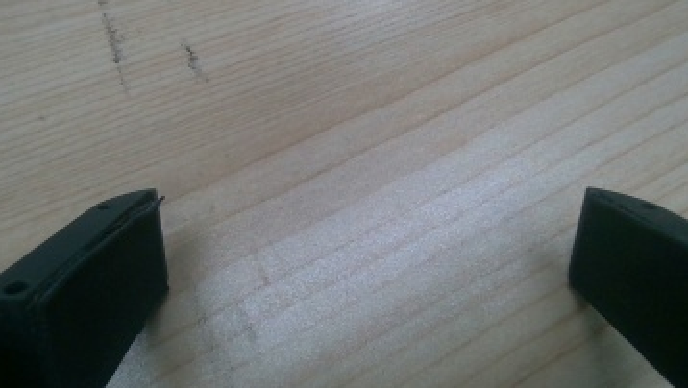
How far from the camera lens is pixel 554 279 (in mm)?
99

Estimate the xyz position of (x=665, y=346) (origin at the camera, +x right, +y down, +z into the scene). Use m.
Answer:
(0.052, 0.025, 0.071)

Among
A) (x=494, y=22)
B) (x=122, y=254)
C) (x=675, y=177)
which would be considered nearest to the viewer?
(x=122, y=254)

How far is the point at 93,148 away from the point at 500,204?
10.8 cm

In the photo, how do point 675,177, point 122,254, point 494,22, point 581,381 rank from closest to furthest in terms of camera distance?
point 122,254 < point 581,381 < point 675,177 < point 494,22

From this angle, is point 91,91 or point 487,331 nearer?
point 487,331

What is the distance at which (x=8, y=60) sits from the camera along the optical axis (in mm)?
120

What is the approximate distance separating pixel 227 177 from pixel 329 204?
1.08 inches

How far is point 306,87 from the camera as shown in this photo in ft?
0.392

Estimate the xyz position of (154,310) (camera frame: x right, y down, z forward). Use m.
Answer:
(-0.043, 0.026, 0.093)

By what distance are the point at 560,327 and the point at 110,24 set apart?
0.152 m

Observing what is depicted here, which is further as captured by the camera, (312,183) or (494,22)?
(494,22)

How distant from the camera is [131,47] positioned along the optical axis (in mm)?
124

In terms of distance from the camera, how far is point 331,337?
0.303ft

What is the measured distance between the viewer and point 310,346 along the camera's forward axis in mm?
91

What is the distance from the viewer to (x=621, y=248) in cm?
7.6

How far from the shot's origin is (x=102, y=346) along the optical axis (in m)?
0.066

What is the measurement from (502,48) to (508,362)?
8.9 centimetres

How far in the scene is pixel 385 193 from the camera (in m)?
0.107

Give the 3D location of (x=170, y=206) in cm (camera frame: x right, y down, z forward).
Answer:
(-4.4, 0.3, 10.3)

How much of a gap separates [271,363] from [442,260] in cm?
4.5

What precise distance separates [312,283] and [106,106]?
0.078 m
